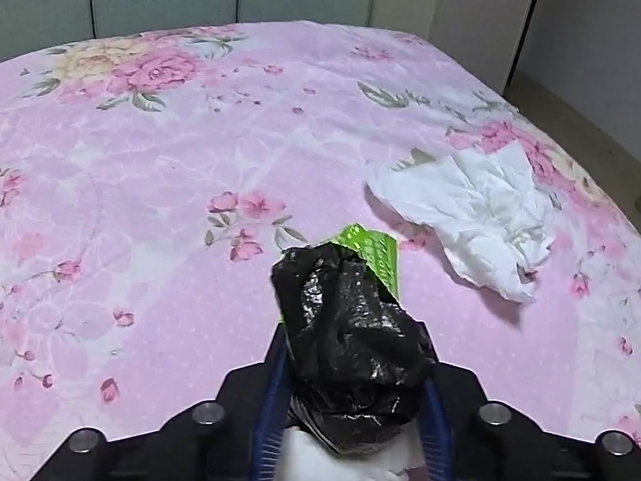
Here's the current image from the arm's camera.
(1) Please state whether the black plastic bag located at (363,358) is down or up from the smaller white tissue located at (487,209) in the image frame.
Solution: down
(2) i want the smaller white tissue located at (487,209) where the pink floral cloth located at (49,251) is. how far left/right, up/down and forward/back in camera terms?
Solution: left 8.5 in, down 0.8 in and back 1.4 in
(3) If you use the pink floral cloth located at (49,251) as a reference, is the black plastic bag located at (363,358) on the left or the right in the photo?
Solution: right
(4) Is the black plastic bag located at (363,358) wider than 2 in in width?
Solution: nope
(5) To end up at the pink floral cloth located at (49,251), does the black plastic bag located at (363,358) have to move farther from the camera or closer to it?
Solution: farther
